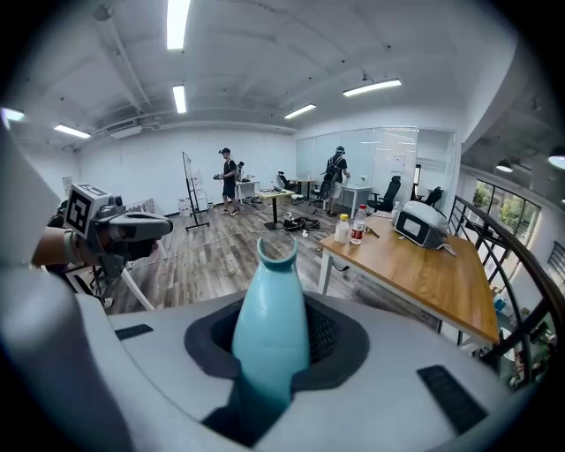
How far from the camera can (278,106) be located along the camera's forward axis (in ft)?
13.30

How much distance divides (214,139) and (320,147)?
3.71 m

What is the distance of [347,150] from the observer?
357.2 cm

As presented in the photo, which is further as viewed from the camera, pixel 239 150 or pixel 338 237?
pixel 239 150

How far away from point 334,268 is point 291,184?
4.61m

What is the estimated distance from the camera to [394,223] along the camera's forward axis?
0.83 metres

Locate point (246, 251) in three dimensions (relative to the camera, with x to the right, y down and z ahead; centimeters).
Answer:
(-53.9, 41.2, 205.1)

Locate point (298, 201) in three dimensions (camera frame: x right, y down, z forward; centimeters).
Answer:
(62.2, -81.5, 459.8)

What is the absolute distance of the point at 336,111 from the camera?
337.7cm

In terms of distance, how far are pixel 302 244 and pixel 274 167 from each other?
4.16 meters

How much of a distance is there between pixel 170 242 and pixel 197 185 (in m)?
2.32

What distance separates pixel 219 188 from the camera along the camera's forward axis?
4452 mm

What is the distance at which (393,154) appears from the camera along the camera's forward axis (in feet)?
8.40

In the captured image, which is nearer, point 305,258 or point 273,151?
point 305,258

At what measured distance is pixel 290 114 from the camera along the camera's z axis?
3.42 meters

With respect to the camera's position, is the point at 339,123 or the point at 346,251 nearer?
the point at 346,251

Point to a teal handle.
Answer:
(271,308)

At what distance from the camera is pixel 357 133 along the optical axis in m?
3.16
